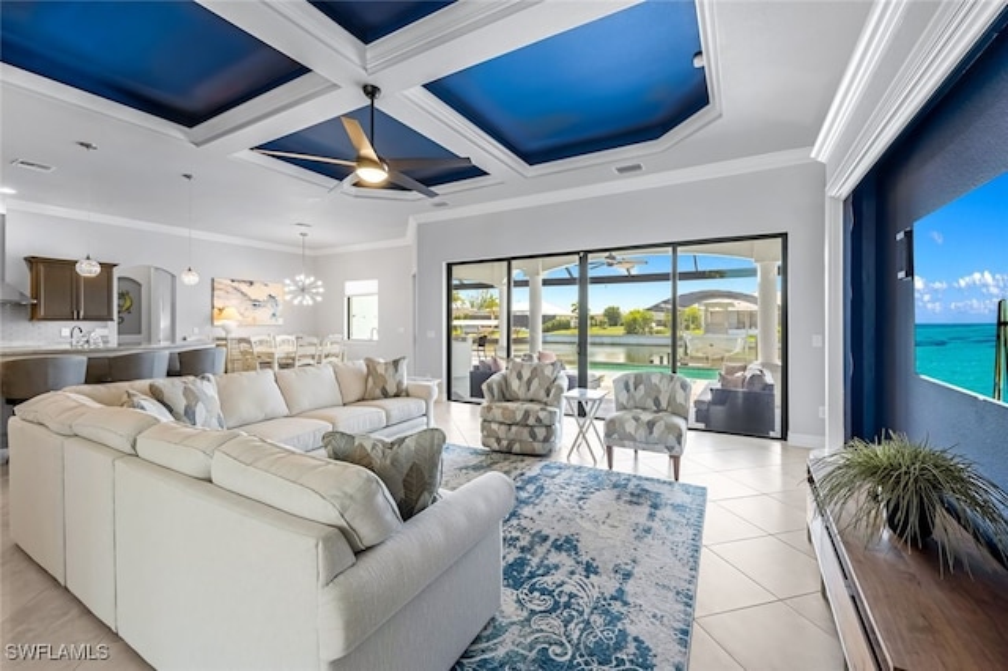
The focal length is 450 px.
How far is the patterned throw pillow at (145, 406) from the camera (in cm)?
247.2
